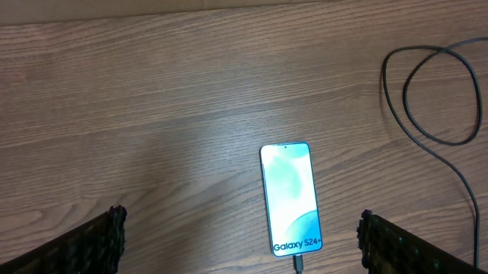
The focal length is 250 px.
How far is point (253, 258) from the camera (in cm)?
34.6
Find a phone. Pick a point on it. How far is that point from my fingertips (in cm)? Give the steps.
Where the fingertips would meet: pixel (242, 225), depth ≈ 9.5 cm
Phone: pixel (295, 233), depth ≈ 35.1 cm
Forward = object depth - fingertip depth = 35.1 - 9.5 = 25.6 cm
Right of the fingertips ≈ 7.3 cm
Down from the fingertips ≈ 10.3 cm
Total distance = sqrt(forward^2 + right^2 + down^2) = sqrt(25.6^2 + 7.3^2 + 10.3^2) = 28.5 cm
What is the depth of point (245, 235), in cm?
34.8
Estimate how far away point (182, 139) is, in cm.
35.2
